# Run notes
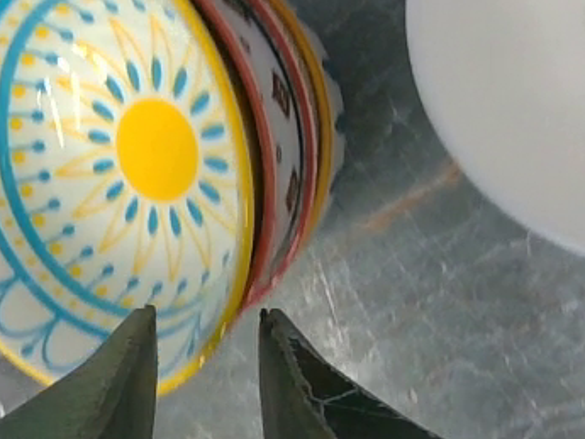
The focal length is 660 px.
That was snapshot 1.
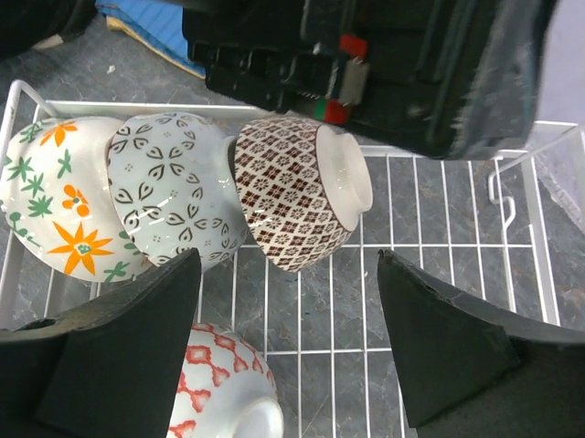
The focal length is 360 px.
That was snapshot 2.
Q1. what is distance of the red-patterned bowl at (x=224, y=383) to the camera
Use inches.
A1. 7.6

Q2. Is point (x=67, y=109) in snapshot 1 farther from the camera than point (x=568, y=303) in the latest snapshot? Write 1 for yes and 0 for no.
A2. 0

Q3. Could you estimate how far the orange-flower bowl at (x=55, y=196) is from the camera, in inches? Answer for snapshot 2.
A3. 7.8

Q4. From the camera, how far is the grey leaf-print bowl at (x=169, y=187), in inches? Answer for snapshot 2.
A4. 7.8

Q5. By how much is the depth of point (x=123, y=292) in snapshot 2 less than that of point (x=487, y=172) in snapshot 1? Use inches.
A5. 2.4

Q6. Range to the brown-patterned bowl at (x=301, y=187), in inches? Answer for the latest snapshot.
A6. 8.3

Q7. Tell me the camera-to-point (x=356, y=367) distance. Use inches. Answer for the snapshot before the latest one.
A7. 9.8

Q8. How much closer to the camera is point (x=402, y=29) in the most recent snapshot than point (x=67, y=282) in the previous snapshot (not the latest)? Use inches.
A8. 4.9

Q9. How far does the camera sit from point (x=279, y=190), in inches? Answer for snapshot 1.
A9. 5.9

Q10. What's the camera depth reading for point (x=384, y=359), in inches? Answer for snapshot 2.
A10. 12.8

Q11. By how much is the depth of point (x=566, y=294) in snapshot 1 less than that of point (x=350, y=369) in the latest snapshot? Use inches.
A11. 3.9

